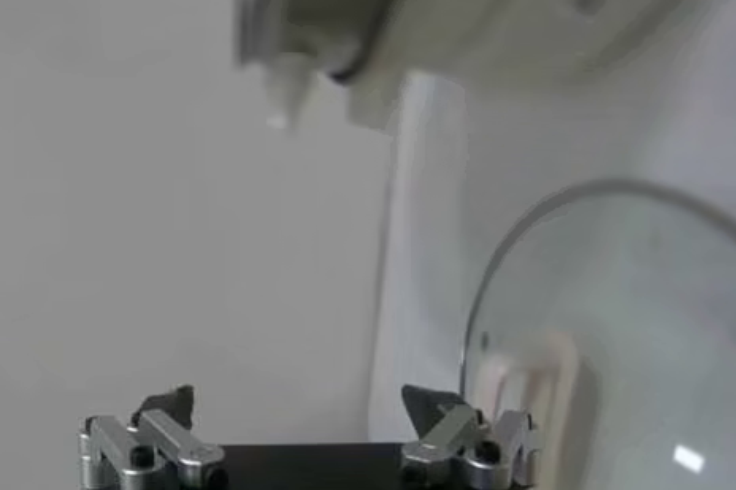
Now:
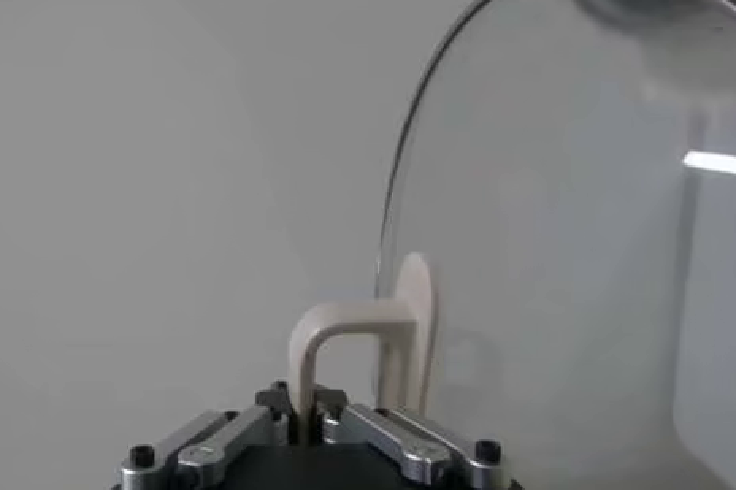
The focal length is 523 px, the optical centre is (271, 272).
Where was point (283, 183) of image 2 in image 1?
[58, 185]
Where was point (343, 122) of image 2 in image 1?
[117, 143]
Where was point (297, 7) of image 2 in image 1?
[88, 38]
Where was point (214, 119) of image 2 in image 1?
[1, 117]
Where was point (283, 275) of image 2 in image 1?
[48, 270]
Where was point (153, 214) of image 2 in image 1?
out of view
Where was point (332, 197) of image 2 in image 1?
[101, 205]
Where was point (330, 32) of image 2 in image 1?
[114, 66]
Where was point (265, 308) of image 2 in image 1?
[28, 300]
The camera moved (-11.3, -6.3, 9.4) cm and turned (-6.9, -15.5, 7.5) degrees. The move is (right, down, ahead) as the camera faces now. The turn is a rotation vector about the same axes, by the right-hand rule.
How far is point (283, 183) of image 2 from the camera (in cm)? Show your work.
In image 1: (58, 185)
Lens distortion: small
Corrected for the turn = (58, 185) rotated by (6.9, 15.5, -7.5) degrees = (194, 146)
Disparity in x = 194 - 283 = -89 px
Pixels from centre = 194 - 271 = -77 px
Depth = (focal length * move right - pixels from centre * move ahead) / disparity = (523 * (-11.3) - (-77) * 9.4) / (-89) = (-5909.9 - (-723.8)) / (-89) = -5186.1 / (-89) = 58.3 cm
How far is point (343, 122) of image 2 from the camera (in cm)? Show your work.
In image 1: (117, 143)
Lens distortion: small
Corrected for the turn = (117, 143) rotated by (6.9, 15.5, -7.5) degrees = (241, 93)
Disparity in x = 241 - 343 = -102 px
Pixels from centre = 241 - 271 = -30 px
Depth = (focal length * move right - pixels from centre * move ahead) / disparity = (523 * (-11.3) - (-30) * 9.4) / (-102) = (-5909.9 - (-282)) / (-102) = -5627.9 / (-102) = 55.2 cm
